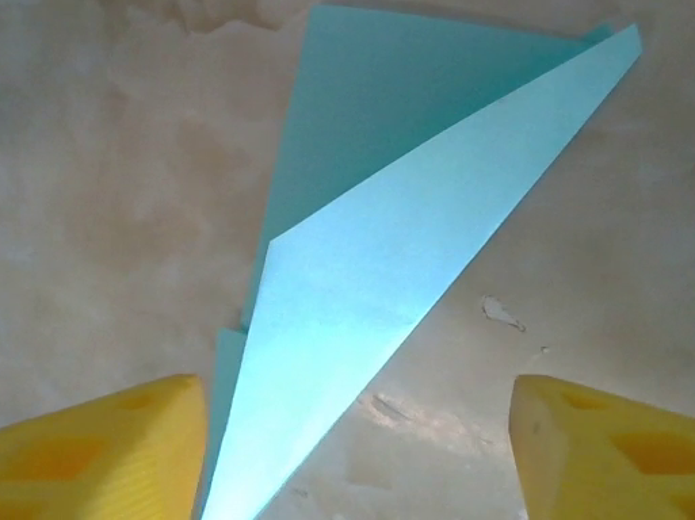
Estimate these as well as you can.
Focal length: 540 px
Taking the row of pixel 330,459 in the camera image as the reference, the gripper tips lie above it.
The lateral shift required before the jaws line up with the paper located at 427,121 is 1.8 cm to the right.
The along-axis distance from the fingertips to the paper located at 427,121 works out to 6.5 cm.
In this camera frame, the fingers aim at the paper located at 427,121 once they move up.
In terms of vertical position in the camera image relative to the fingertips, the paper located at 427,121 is further up.
